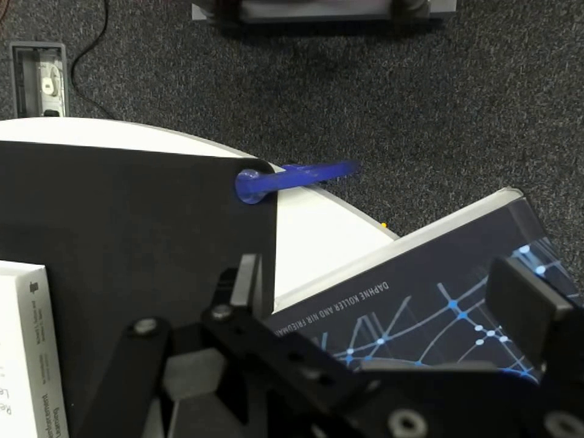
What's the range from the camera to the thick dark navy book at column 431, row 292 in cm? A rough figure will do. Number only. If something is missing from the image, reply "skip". 28
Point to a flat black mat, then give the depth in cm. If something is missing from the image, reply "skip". column 109, row 219, 40 cm
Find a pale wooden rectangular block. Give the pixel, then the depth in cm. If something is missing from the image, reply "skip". skip
